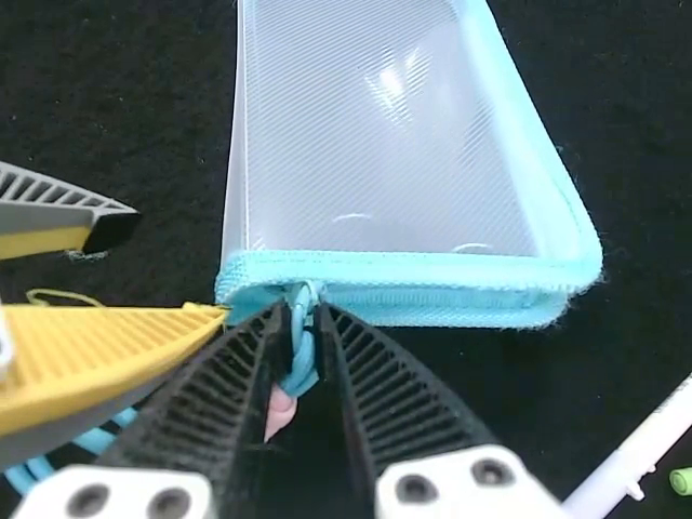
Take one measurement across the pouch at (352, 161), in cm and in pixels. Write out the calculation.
Real size ≈ 14.9 cm
Edges: (229, 159), (563, 165)
Size in the image = √((563 − 229)² + (165 − 159)²) = 334 px
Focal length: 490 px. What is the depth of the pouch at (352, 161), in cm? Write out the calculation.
Depth = focal length × real size / size in the image = 490 × 14.9 / 334 = 21.9 cm
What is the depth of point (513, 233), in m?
0.211
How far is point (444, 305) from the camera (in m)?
0.170
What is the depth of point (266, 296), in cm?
15.1
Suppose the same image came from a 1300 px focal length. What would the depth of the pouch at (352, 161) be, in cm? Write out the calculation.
Depth = focal length × real size / size in the image = 1300 × 14.9 / 334 = 58.0 cm
